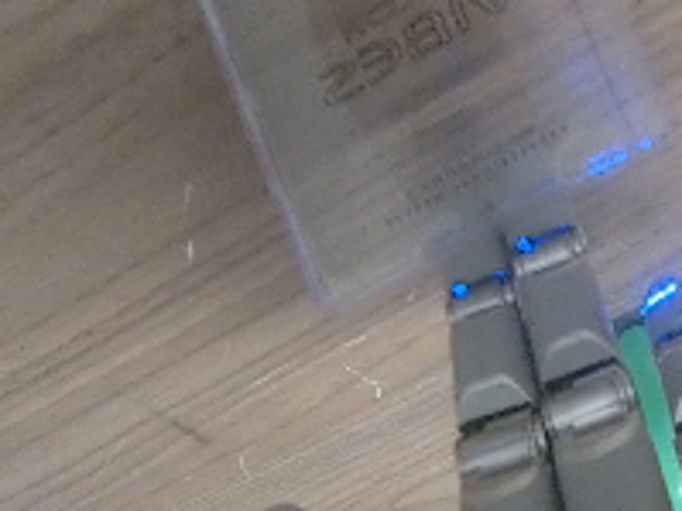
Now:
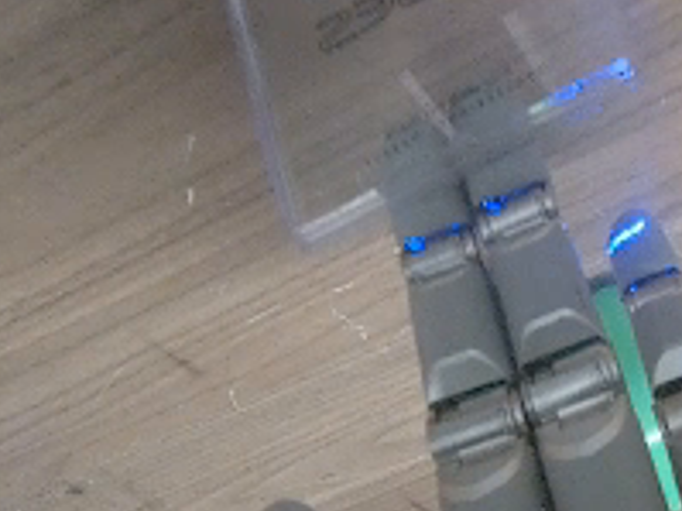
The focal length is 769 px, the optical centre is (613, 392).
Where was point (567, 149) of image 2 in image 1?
[588, 181]
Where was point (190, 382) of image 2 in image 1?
[197, 450]
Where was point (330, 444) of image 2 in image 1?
[347, 509]
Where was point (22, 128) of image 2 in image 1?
[8, 184]
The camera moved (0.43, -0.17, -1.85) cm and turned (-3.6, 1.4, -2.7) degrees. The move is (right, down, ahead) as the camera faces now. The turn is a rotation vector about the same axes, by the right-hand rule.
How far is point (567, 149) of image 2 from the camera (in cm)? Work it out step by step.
Same point in image 1: (588, 181)
Lens distortion: small, but non-square pixels can throw off triangulation
Depth by eye ~ 22.6 cm
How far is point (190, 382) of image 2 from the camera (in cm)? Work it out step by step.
Same point in image 1: (197, 450)
Lens distortion: small
Corrected for the turn = (197, 450) rotated by (3.6, -1.4, 2.7) degrees = (172, 382)
Parallax in x = 172 - 190 = -18 px
Pixels from centre = 172 - 613 = -441 px
Depth = (focal length * move right - pixels from centre * move ahead) / parallax = (769 * 0.43 - (-441) * (-1.85)) / (-18) = (330.67 - 815.85) / (-18) = -485.18 / (-18) = 27.0 cm
